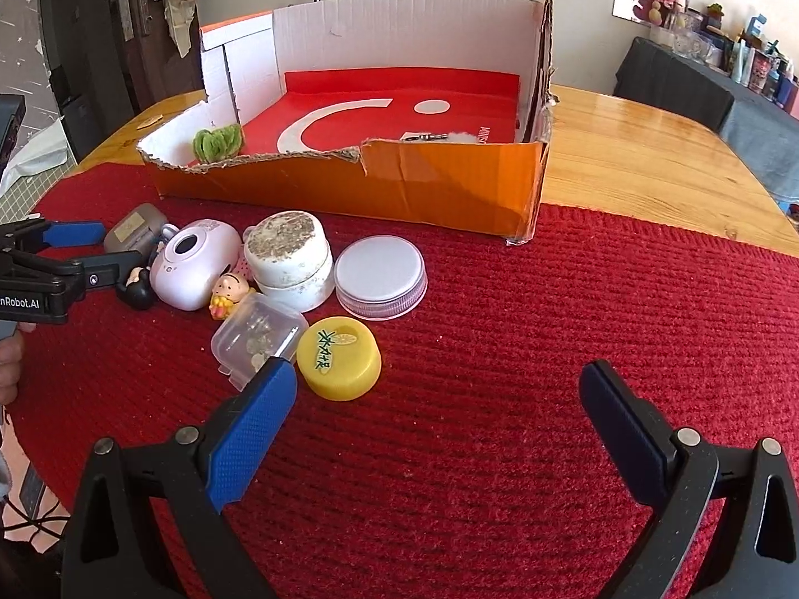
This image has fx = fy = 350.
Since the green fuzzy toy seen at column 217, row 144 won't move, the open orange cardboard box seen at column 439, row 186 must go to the left in the image to meet it.
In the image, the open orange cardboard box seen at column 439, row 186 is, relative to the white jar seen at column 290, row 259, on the right.
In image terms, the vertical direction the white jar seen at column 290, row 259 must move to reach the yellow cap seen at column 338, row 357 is down.
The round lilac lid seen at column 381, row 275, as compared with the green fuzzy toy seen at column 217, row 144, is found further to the right in the image.
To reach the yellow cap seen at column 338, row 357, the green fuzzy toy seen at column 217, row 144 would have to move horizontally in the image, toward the right.
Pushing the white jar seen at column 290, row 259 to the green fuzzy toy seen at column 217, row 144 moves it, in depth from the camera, farther
